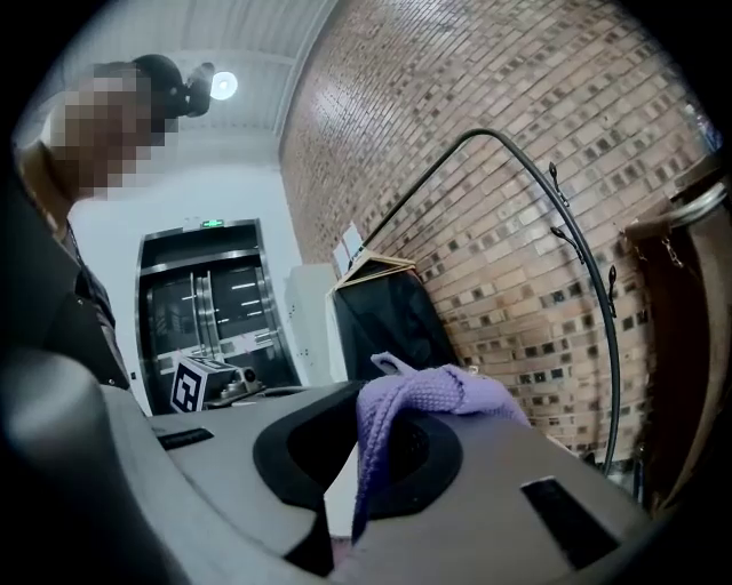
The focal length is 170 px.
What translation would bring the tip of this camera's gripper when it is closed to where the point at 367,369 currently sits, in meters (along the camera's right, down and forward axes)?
(0.015, 0.293, 0.620)

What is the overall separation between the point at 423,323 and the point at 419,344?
0.10 meters

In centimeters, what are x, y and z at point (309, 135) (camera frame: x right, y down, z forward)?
(-72.9, -202.2, 173.8)

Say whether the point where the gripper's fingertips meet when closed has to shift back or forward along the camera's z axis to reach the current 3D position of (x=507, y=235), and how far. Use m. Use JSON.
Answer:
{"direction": "forward", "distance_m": 0.440}

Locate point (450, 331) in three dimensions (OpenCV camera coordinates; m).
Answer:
(0.439, 0.212, 0.840)

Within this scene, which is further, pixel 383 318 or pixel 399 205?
pixel 383 318

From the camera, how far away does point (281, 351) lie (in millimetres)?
2158

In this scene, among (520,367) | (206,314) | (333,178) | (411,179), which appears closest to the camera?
(520,367)

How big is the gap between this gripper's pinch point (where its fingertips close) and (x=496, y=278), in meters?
0.75

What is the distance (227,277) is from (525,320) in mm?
3126

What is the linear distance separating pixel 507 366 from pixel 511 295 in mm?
324

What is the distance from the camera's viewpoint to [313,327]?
1.46 metres

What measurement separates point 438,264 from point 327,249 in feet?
4.22

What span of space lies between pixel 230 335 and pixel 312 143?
2.67m

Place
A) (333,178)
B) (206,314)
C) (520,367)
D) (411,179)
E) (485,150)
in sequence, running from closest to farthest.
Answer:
(485,150) < (520,367) < (411,179) < (333,178) < (206,314)

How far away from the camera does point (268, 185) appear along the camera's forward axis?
2.83m

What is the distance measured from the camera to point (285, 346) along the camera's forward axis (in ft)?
6.92

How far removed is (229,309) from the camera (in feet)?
6.68

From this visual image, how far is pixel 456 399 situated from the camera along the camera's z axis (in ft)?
0.25

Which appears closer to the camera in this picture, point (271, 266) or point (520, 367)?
point (520, 367)

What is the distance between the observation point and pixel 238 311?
208.3 cm

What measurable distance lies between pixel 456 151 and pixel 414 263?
1.964 ft

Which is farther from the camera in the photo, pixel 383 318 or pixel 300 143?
pixel 300 143

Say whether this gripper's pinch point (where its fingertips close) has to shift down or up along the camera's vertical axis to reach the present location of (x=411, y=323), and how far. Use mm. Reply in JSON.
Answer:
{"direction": "down", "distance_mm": 106}

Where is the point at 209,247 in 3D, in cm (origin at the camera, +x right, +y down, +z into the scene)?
(-238.5, -67.5, 208.9)

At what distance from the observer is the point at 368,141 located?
100.3cm

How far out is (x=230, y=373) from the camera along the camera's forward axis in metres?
0.18
